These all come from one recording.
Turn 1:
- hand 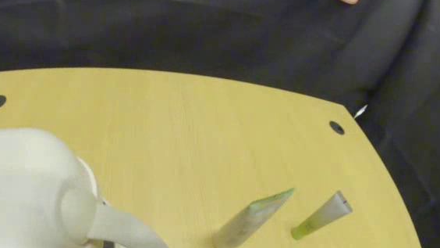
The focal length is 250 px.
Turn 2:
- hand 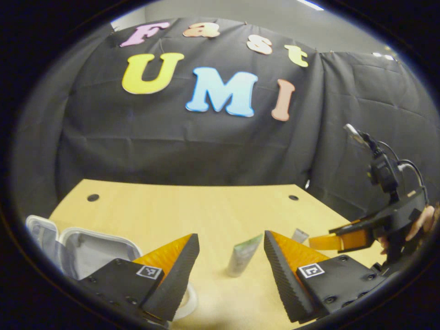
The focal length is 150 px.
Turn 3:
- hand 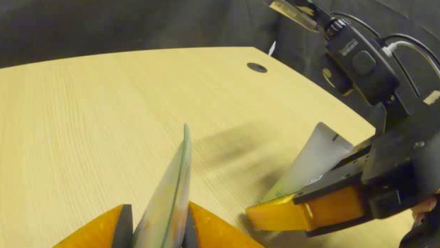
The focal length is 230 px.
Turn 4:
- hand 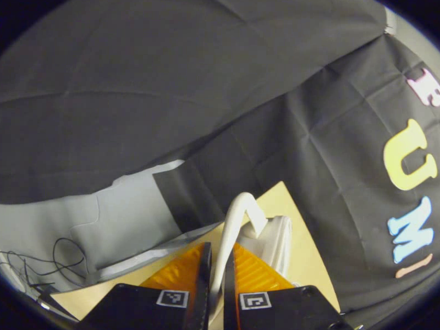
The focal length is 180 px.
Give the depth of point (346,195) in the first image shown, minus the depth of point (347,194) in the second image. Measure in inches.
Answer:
-9.2 inches.
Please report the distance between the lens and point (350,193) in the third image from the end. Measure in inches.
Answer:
Roughly 26.7 inches.
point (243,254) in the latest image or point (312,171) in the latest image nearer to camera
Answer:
Point (243,254) in the latest image.
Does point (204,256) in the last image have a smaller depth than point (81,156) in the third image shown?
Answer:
Yep.
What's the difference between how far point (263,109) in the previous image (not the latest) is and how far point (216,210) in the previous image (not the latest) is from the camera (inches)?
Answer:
Roughly 6.7 inches.
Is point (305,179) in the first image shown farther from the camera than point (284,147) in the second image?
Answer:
Nope.
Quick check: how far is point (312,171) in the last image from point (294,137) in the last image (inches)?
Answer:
Roughly 9.2 inches.
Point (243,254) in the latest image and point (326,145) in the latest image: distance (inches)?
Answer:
Roughly 34.7 inches.
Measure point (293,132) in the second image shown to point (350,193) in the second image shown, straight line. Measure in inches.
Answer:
Roughly 24.7 inches.
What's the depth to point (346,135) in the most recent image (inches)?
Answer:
Roughly 28.5 inches.
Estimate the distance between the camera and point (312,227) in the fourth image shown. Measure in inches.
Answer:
Roughly 32.3 inches.
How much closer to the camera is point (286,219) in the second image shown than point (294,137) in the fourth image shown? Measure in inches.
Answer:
16.2 inches.
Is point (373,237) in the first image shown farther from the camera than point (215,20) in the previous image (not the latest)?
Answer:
Nope.
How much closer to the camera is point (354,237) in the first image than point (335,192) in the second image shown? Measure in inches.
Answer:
15.0 inches.
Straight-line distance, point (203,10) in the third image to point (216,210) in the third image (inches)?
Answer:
Roughly 24.8 inches.
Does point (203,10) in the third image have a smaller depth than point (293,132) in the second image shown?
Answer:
Yep.
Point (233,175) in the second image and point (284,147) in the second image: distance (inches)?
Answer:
Roughly 14.8 inches.
